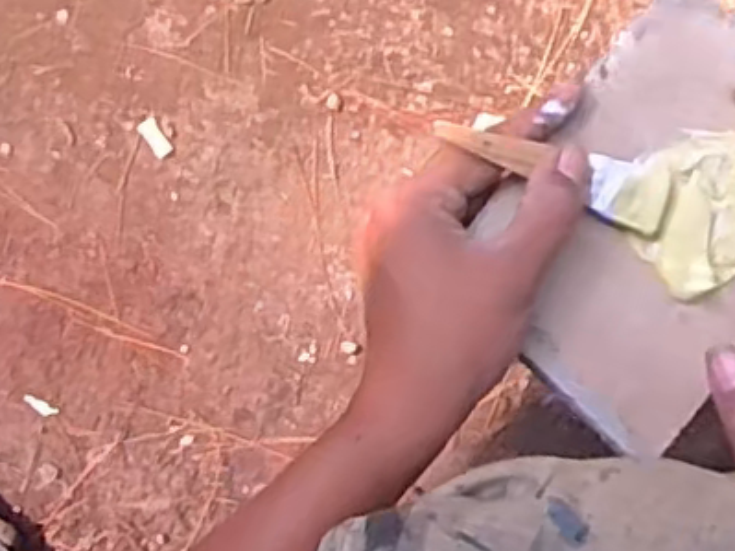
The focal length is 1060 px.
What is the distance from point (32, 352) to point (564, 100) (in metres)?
0.39

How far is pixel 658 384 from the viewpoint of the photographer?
488 mm

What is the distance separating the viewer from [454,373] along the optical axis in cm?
43.4

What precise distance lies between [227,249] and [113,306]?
0.08 m

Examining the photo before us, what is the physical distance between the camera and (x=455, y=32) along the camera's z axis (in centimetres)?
66.9

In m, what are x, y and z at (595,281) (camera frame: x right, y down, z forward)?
(0.099, 0.003, 0.479)

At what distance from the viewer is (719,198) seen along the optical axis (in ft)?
1.61

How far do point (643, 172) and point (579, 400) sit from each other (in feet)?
0.33

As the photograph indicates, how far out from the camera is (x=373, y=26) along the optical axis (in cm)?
66.9

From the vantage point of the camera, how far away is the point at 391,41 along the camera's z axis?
0.67 meters

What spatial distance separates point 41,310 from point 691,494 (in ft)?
1.56

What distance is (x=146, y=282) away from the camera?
677mm

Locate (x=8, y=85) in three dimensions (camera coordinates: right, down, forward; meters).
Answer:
(-0.232, -0.123, 0.671)

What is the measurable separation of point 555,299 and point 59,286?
1.133 ft

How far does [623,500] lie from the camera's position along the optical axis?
0.30 meters

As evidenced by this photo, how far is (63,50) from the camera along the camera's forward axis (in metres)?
0.67

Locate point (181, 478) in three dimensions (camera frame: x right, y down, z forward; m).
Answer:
(-0.122, 0.134, 0.684)
